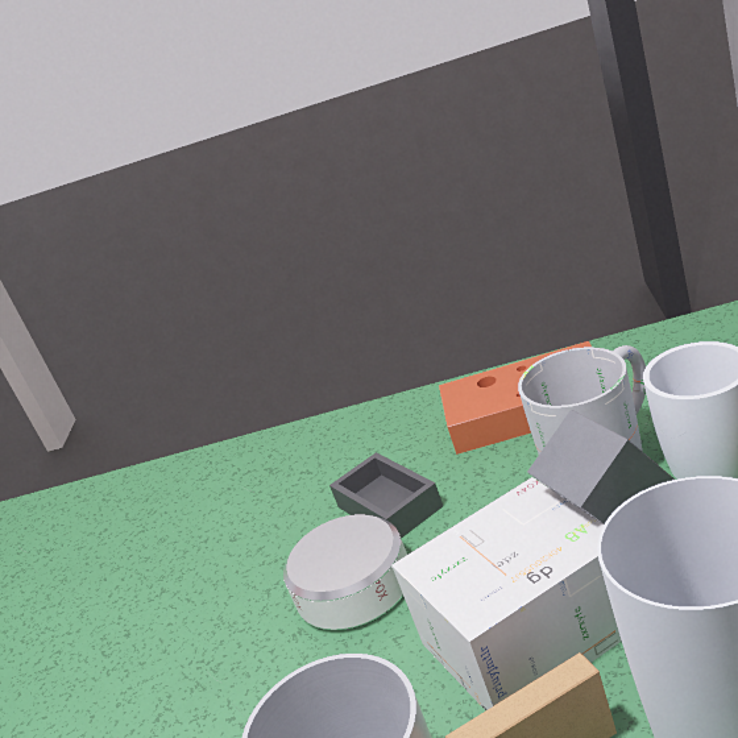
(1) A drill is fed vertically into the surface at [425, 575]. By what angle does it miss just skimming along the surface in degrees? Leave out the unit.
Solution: 90
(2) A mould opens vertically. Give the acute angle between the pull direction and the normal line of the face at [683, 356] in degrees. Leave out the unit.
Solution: 89
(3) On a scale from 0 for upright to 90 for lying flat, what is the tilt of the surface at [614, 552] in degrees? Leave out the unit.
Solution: 0
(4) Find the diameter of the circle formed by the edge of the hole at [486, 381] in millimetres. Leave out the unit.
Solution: 17
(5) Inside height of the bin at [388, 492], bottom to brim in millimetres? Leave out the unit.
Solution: 18
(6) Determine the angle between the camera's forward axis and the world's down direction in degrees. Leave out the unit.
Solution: 63
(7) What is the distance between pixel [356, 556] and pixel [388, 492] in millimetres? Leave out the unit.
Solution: 112
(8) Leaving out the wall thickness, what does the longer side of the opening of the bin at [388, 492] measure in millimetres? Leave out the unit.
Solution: 66
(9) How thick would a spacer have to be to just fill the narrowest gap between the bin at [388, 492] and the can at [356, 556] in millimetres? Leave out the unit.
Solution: 7
